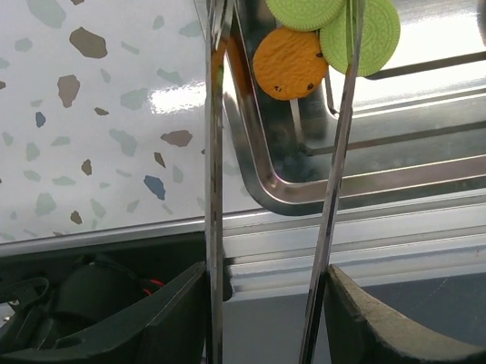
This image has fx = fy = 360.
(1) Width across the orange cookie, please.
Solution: 4.0 centimeters
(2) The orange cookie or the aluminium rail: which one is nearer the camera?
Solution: The orange cookie
